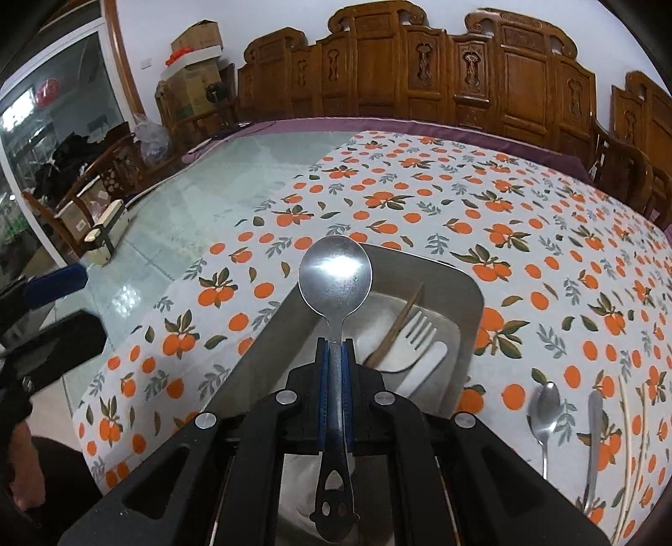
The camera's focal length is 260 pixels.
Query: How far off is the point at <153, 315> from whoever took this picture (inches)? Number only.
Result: 10.1
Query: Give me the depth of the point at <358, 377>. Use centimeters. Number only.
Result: 9.4
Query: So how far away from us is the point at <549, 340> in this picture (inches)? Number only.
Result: 6.4
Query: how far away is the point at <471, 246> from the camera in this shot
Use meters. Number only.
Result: 0.251
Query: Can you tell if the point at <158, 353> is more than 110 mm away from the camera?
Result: Yes.
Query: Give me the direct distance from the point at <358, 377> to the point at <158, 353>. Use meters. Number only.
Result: 0.234
